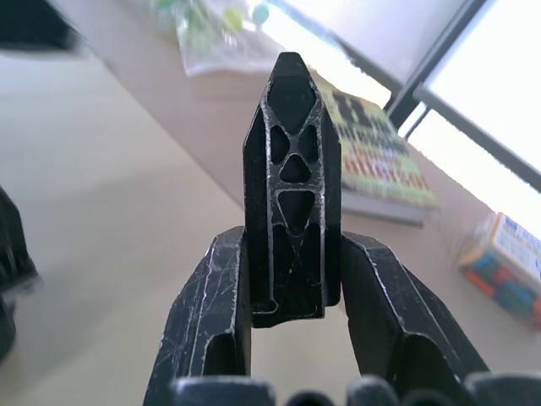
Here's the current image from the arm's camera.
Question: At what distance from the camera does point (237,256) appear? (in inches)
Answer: 2.9 in

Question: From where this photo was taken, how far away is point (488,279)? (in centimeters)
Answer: 35.1 cm

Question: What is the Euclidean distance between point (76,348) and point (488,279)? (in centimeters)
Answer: 37.9 cm

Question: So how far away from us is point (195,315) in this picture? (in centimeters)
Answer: 6.1 cm

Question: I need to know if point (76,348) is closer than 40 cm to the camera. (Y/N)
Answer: Y

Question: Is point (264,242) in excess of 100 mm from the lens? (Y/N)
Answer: N

